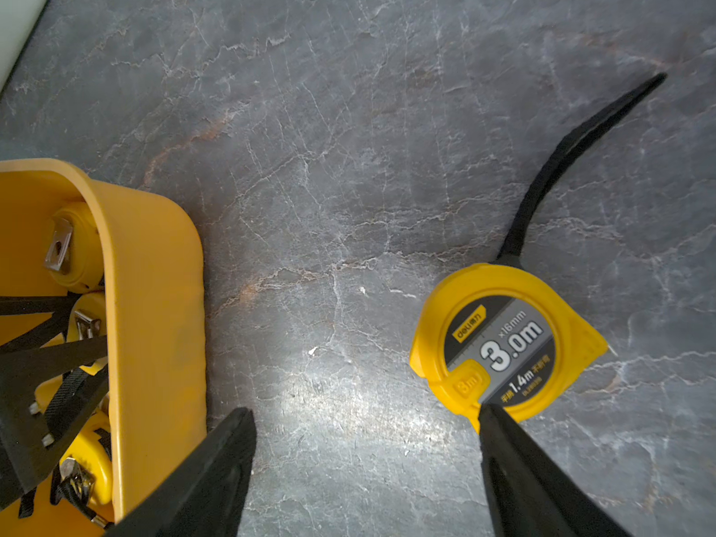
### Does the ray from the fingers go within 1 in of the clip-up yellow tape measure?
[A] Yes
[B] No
B

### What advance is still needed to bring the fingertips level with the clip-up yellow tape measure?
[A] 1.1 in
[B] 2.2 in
A

